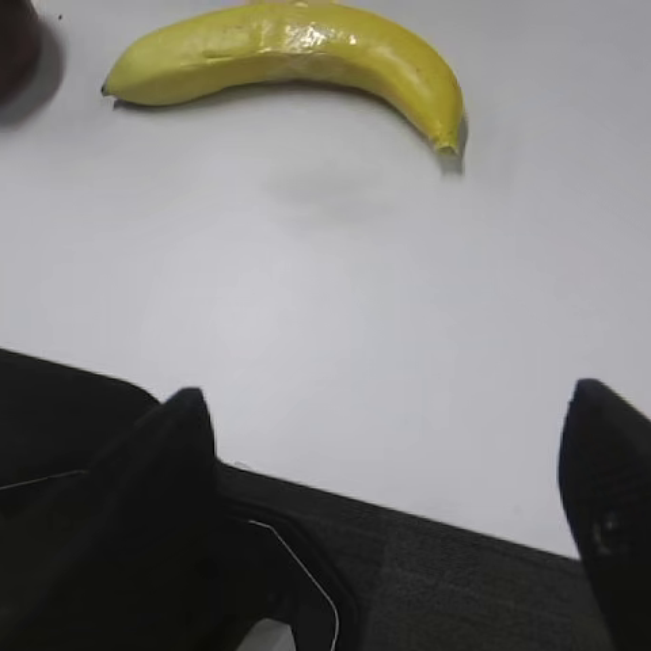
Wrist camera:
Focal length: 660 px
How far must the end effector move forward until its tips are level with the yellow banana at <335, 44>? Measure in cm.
23.2 cm
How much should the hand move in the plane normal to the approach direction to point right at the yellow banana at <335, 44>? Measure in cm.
left by 2.1 cm / up by 5.3 cm
